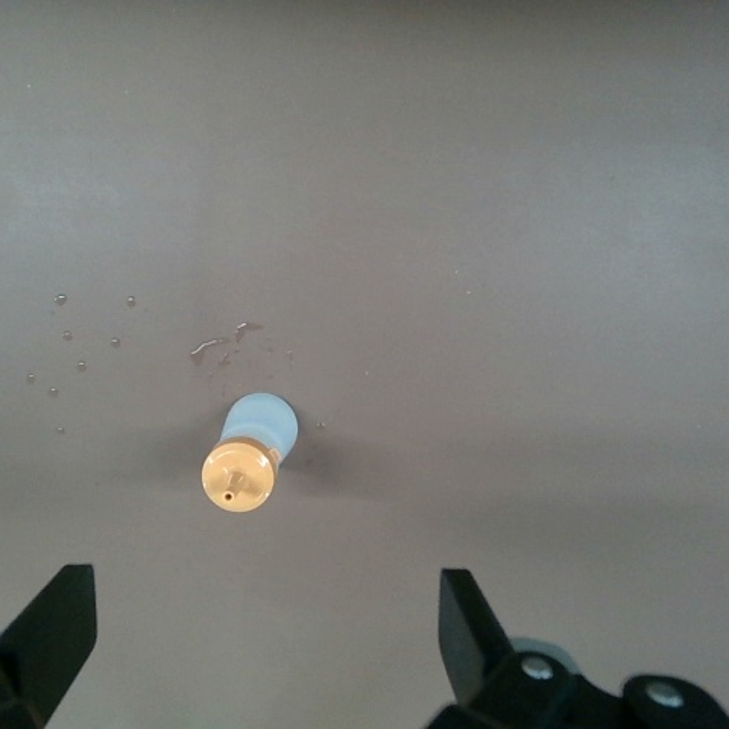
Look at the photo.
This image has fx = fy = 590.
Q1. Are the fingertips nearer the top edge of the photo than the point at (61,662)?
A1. Yes.

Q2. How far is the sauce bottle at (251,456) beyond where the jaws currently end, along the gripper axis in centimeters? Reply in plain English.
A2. Close to 25.7 centimetres.

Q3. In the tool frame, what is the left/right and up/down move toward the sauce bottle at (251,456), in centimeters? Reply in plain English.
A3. Move 2.9 centimetres left and 3.4 centimetres down.

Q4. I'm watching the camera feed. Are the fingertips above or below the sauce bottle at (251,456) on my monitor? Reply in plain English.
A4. The fingertips appear below the sauce bottle at (251,456) in the image.

